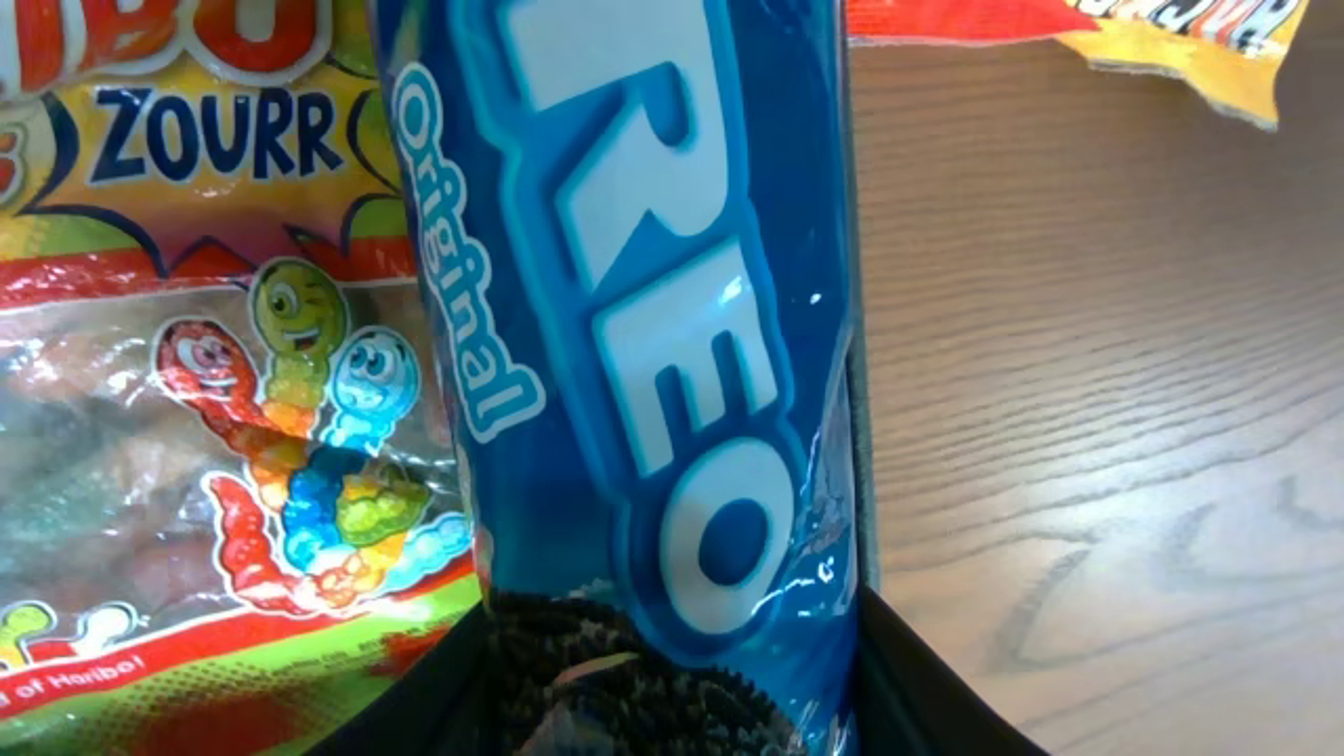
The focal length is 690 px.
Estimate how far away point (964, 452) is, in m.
0.23
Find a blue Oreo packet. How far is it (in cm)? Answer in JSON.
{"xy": [622, 127], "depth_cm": 5.4}
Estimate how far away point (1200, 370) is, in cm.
27.0
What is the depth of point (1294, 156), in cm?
26.8
